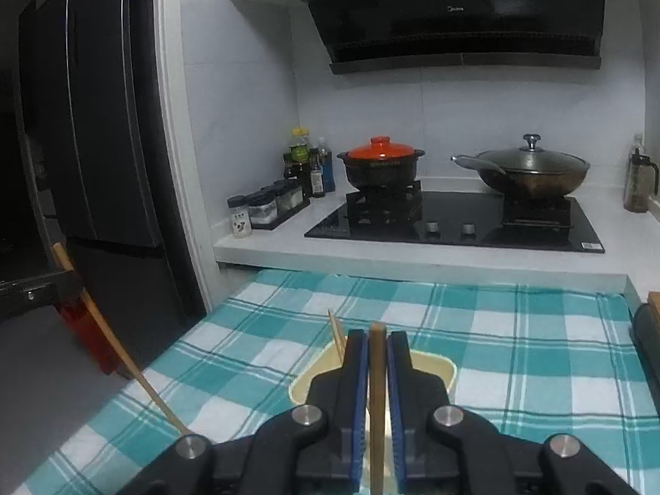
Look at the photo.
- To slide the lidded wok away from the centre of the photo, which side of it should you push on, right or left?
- Left
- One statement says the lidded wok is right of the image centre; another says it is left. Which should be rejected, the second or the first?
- The second
